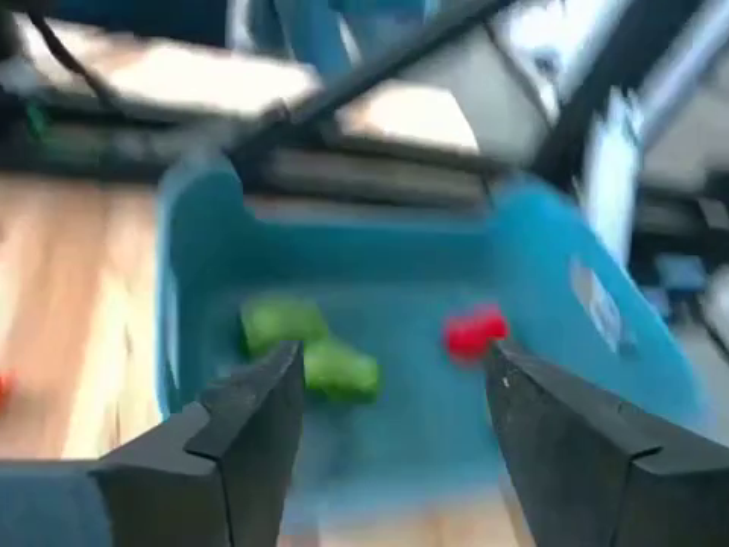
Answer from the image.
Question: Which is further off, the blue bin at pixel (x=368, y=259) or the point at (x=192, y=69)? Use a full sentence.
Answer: Of the blue bin at pixel (x=368, y=259) and the point at (x=192, y=69), the one with the larger depth is the point at (x=192, y=69).

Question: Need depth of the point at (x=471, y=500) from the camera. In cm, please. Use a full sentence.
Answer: Looking through the camera, the point at (x=471, y=500) is about 22.4 centimeters away.

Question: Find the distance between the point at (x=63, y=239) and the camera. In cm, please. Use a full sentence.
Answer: In this image, the depth of the point at (x=63, y=239) is roughly 25.8 centimeters.

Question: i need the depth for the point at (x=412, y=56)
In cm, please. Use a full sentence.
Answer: From the lens, the point at (x=412, y=56) is about 26.2 centimeters away.

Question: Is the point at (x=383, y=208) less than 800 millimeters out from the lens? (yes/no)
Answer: yes

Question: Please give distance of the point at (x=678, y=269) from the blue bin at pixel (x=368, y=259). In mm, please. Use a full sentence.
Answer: Between the point at (x=678, y=269) and the blue bin at pixel (x=368, y=259), the distance is 317 millimeters.

